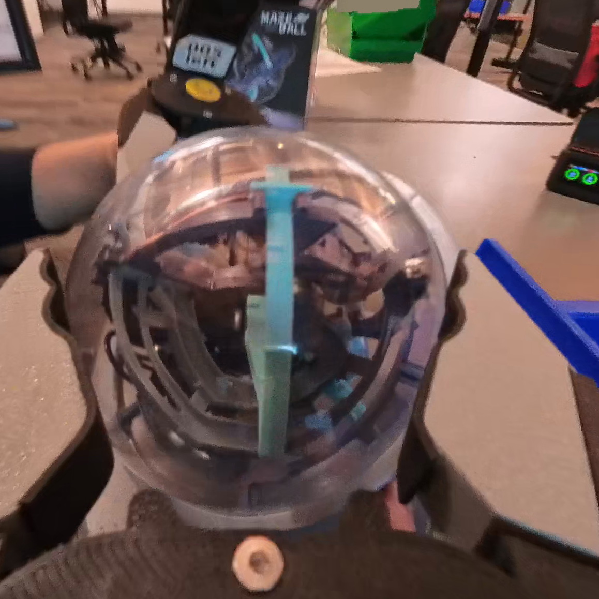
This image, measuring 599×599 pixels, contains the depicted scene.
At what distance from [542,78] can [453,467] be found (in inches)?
127.28

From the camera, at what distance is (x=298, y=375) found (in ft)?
0.409

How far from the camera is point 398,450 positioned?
139 millimetres

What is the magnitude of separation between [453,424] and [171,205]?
3.89 inches

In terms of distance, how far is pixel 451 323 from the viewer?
0.105 metres

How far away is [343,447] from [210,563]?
8.6 cm

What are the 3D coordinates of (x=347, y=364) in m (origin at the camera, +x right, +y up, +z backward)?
(0.014, -0.019, -0.130)

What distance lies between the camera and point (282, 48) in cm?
55.6

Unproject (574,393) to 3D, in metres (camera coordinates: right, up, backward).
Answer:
(0.051, -0.017, -0.085)

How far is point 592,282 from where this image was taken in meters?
0.387

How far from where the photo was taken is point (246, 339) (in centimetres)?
11.7

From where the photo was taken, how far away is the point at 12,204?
13.30 inches

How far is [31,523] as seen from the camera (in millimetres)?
57

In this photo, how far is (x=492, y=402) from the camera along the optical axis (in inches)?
3.18

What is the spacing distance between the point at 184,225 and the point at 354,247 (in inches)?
2.08

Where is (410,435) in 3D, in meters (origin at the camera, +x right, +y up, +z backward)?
(0.019, -0.024, -0.078)

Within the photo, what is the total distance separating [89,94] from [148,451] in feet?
13.726
